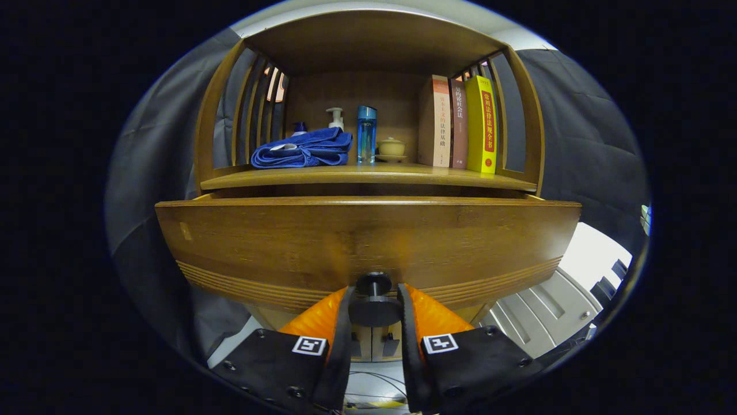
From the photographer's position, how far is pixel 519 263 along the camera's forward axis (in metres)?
0.158

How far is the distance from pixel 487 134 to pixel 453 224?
32.8 cm

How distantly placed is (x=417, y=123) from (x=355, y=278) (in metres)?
0.556

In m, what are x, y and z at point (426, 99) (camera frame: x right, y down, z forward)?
(0.138, -0.348, 0.389)

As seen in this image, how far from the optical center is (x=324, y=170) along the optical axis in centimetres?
24.0

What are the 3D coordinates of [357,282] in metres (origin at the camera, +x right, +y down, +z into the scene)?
(-0.013, 0.061, 0.142)

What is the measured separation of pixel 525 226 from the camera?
0.140m

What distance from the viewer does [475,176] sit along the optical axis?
0.802ft

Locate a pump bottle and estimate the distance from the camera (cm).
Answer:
[336,118], 46.7 cm

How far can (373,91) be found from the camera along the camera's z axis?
465 millimetres

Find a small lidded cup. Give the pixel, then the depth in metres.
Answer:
(391, 147), 0.461 metres

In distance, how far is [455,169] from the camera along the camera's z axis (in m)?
0.342

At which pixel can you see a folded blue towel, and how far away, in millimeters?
[301,150], 285 millimeters

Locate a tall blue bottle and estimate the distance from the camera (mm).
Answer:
[366,134], 472 mm

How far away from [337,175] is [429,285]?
16.4cm

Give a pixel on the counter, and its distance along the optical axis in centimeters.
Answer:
(368, 176), 21.3 centimeters

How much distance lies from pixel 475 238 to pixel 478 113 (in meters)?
0.356

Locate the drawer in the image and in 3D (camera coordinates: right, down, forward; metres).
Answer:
(368,242), at (-0.004, 0.022, 0.133)

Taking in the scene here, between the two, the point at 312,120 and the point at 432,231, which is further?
the point at 312,120

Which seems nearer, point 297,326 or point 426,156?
point 297,326

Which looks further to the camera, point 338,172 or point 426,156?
point 426,156

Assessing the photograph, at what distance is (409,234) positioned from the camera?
0.133m

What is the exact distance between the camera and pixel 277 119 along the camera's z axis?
43.5 centimetres
